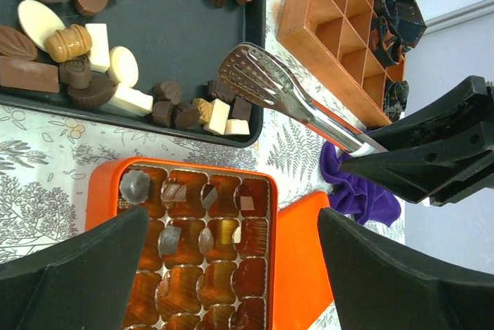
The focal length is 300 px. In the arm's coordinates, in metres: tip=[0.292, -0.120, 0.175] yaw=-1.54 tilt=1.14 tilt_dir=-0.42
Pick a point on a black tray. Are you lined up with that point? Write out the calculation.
Black tray: pixel (180, 34)
Going straight down, the gripper lands at: (108, 205)
Offset right in the picture ≈ 0.068 m
Offset up in the picture ≈ 0.183 m
Picture right, in the arm's axes = (cos(yaw), sin(yaw)) = (cos(-1.54), sin(-1.54)) = (0.031, -1.000)
Picture up, in the arm's axes = (-sin(yaw), cos(yaw)) = (1.000, 0.031)
Move = offset right × picture right + offset up × picture up = 0.068 × (0.031, -1.000) + 0.183 × (1.000, 0.031) = (0.185, -0.062) m
Target = tip + move = (0.292, -0.120) + (0.185, -0.062) = (0.477, -0.182) m
Length of the move = √(0.185² + (-0.062)²) = 0.195 m
Lined up (within 0.02 m)? 0.195 ≥ 0.02, so no
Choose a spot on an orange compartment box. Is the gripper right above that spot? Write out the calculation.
Orange compartment box: pixel (205, 293)
Going straight down, the gripper lands at: (108, 205)
Offset right in the picture ≈ 0.086 m
Offset up in the picture ≈ -0.087 m
Picture right, in the arm's axes = (cos(yaw), sin(yaw)) = (cos(-1.54), sin(-1.54)) = (0.031, -1.000)
Picture up, in the arm's axes = (-sin(yaw), cos(yaw)) = (1.000, 0.031)
Move = offset right × picture right + offset up × picture up = 0.086 × (0.031, -1.000) + (-0.087) × (1.000, 0.031) = (-0.084, -0.089) m
Target = tip + move = (0.292, -0.120) + (-0.084, -0.089) = (0.208, -0.209) m
Length of the move = √((-0.084)² + (-0.089)²) = 0.122 m
Lined up (within 0.02 m)? 0.122 ≥ 0.02, so no
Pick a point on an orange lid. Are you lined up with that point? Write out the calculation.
Orange lid: pixel (303, 298)
Going straight down, the gripper lands at: (108, 205)
Offset right in the picture ≈ 0.288 m
Offset up in the picture ≈ -0.142 m
Picture right, in the arm's axes = (cos(yaw), sin(yaw)) = (cos(-1.54), sin(-1.54)) = (0.031, -1.000)
Picture up, in the arm's axes = (-sin(yaw), cos(yaw)) = (1.000, 0.031)
Move = offset right × picture right + offset up × picture up = 0.288 × (0.031, -1.000) + (-0.142) × (1.000, 0.031) = (-0.133, -0.292) m
Target = tip + move = (0.292, -0.120) + (-0.133, -0.292) = (0.159, -0.412) m
Length of the move = √((-0.133)² + (-0.292)²) = 0.321 m
Lined up (within 0.02 m)? 0.321 ≥ 0.02, so no
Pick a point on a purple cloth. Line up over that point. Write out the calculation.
Purple cloth: pixel (359, 199)
Going straight down, the gripper lands at: (108, 205)
Offset right in the picture ≈ 0.420 m
Offset up in the picture ≈ 0.005 m
Picture right, in the arm's axes = (cos(yaw), sin(yaw)) = (cos(-1.54), sin(-1.54)) = (0.031, -1.000)
Picture up, in the arm's axes = (-sin(yaw), cos(yaw)) = (1.000, 0.031)
Move = offset right × picture right + offset up × picture up = 0.420 × (0.031, -1.000) + 0.005 × (1.000, 0.031) = (0.018, -0.420) m
Target = tip + move = (0.292, -0.120) + (0.018, -0.420) = (0.310, -0.540) m
Length of the move = √(0.018² + (-0.420)²) = 0.420 m
Lined up before the move (within 0.02 m)? 0.420 ≥ 0.02, so no
